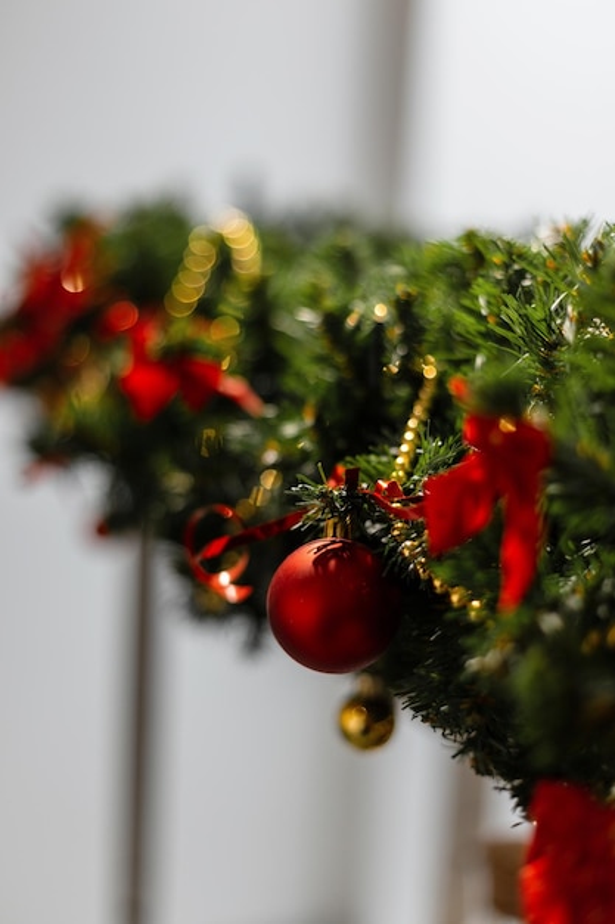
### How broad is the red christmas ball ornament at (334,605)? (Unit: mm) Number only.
60

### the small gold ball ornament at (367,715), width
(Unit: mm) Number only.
29

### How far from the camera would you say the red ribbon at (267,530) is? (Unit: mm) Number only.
689

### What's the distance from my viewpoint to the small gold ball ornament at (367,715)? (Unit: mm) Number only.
726

